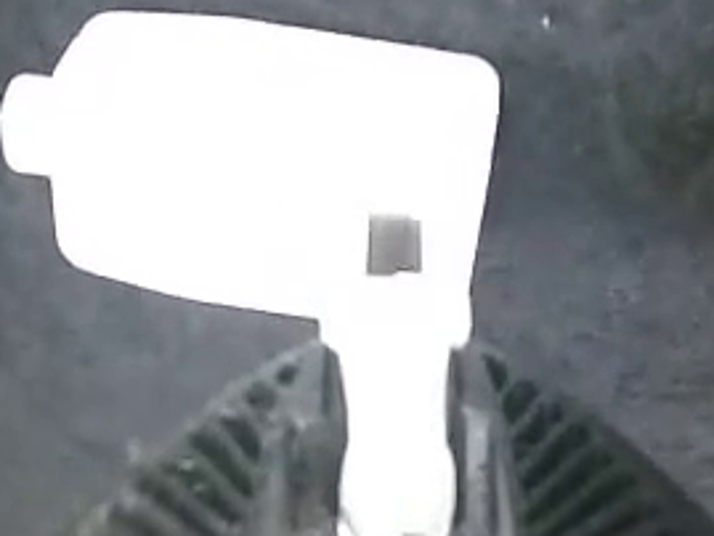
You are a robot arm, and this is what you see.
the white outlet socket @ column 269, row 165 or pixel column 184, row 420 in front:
the white outlet socket @ column 269, row 165
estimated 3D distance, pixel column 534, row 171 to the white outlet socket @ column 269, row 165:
3.2 cm
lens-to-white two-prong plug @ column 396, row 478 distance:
11.9 cm
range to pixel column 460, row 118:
13.5 cm
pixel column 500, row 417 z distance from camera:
11.7 cm
